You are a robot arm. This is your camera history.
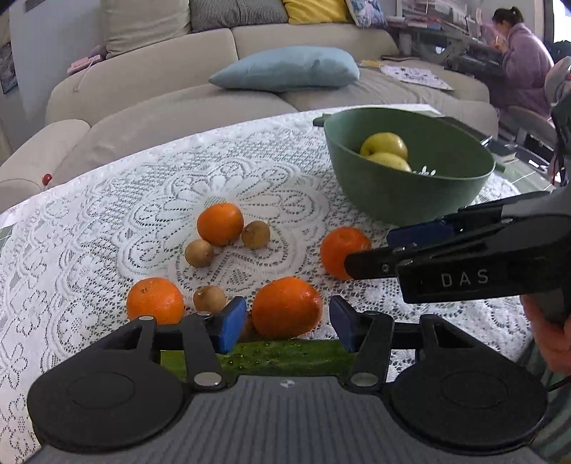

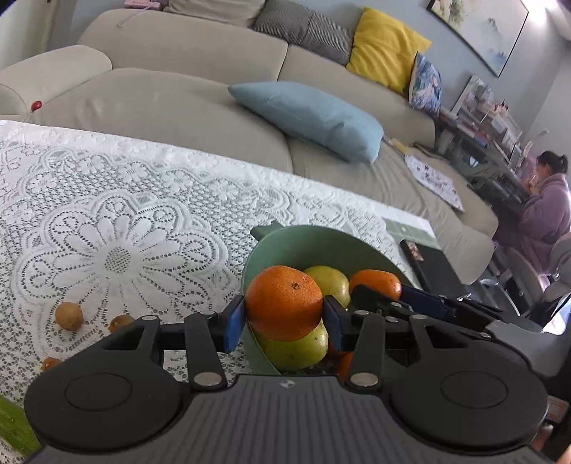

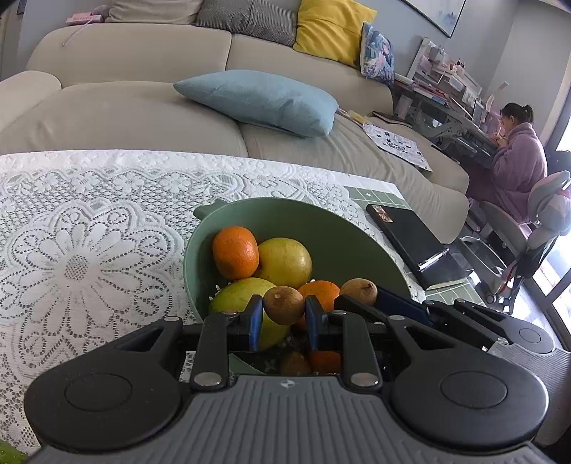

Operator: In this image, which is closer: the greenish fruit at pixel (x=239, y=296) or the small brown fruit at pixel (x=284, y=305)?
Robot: the small brown fruit
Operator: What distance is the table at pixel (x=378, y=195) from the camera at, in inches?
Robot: about 23.2 inches
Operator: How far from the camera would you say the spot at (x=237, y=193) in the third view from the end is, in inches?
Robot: about 12.7 inches
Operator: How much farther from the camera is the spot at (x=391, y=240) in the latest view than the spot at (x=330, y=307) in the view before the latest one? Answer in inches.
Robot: 12.2 inches
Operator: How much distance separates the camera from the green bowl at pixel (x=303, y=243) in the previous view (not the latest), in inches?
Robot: about 10.7 inches
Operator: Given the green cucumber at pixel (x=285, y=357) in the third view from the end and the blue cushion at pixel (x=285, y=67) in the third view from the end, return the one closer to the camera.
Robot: the green cucumber
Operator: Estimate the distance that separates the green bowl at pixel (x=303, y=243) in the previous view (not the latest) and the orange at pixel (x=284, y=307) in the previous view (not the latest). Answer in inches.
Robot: about 5.6 inches
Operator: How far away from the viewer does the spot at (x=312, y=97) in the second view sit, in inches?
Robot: about 26.6 inches
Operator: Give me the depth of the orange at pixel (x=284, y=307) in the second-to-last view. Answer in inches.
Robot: about 5.3 inches
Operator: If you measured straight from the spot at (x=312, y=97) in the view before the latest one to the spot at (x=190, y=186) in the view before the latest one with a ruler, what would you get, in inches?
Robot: about 19.1 inches
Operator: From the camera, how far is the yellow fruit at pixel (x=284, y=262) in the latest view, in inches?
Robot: about 9.5 inches
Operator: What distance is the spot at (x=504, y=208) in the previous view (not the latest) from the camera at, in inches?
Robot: about 48.8 inches
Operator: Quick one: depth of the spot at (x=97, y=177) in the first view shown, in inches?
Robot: about 16.1 inches
